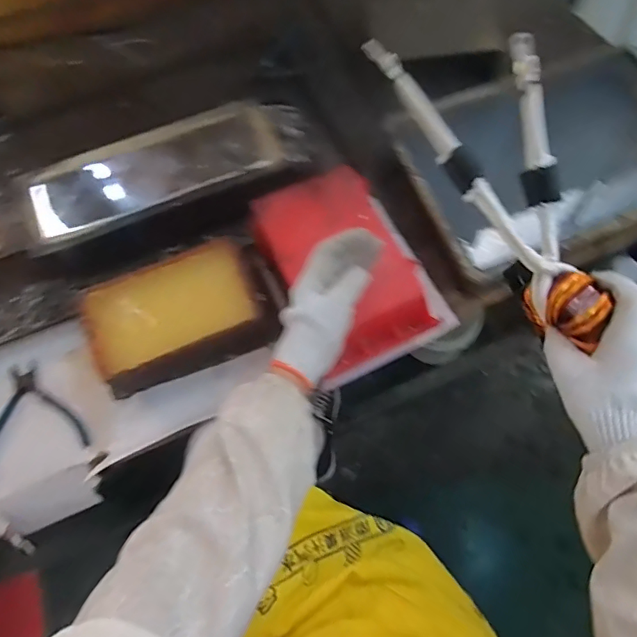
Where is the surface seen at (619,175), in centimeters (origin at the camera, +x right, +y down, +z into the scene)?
(46.1, -22.0, 71.6)

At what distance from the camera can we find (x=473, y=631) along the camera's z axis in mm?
481

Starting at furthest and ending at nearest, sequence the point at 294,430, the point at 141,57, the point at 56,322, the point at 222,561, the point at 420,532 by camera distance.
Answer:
the point at 420,532
the point at 141,57
the point at 56,322
the point at 294,430
the point at 222,561

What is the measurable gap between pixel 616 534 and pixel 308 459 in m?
0.24

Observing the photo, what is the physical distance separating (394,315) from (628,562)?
1.015ft

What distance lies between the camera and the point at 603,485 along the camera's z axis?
0.34m

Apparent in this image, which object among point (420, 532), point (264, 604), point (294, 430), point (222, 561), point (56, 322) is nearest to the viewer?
point (222, 561)

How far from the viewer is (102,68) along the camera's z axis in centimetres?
90.2

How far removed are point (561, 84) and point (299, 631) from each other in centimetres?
80.9

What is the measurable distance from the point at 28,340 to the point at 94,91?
1.504 ft

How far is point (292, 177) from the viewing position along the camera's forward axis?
681 mm

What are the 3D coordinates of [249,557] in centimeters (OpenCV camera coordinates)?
(-4.6, 16.6, 35.6)

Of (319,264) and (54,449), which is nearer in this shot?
(319,264)

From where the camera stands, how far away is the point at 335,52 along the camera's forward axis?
84.2 cm

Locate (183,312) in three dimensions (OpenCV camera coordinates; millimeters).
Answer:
(-169, -8, 653)

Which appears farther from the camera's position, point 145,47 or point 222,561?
point 145,47

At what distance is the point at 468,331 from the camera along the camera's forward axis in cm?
130.7

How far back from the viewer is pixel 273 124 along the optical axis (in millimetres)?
709

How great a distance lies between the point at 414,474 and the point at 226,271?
0.91 meters

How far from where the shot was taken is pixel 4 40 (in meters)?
0.94

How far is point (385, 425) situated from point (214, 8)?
3.359 ft

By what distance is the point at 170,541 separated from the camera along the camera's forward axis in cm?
35.4
